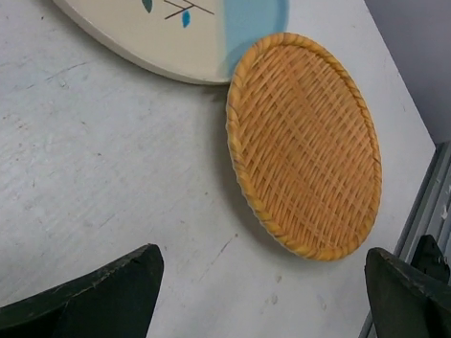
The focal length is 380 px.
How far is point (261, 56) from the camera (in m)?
0.265
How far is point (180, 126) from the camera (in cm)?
23.6
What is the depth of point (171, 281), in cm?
21.7
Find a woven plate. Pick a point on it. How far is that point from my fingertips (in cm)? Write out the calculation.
Where the fingertips would meet: at (261, 254), depth ≈ 14.9 cm
Woven plate: at (304, 151), depth ≈ 30.5 cm
Ahead = object depth - fingertip depth = 30.5 - 14.9 = 15.6 cm
Right of the fingertips ≈ 2.9 cm
Down from the fingertips ≈ -6.6 cm
Straight-line distance = √(ahead² + right² + down²) = √(15.6² + 2.9² + (-6.6)²) = 17.2 cm
